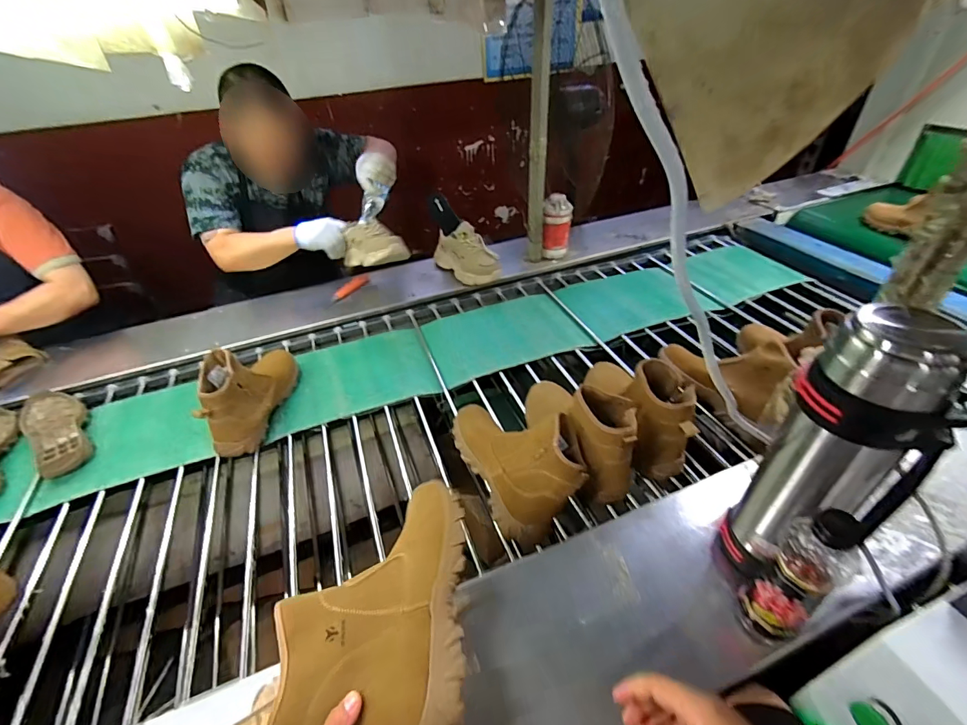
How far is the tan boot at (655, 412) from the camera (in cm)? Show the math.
Edges: (655, 358), (656, 481)
Real size ≈ 23.6 cm
Size in pixels = √((656 − 655)² + (481 − 358)²) = 123 px
Focal length ≈ 430 px
Depth = focal length × real size / size in pixels = 430 × 23.6 / 123 = 82.5 cm
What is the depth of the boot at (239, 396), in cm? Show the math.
Edges: (227, 349), (227, 457)
Real size ≈ 23.3 cm
Size in pixels = 457 − 349 = 108 px
Depth = focal length × real size / size in pixels = 430 × 23.3 / 108 = 92.8 cm
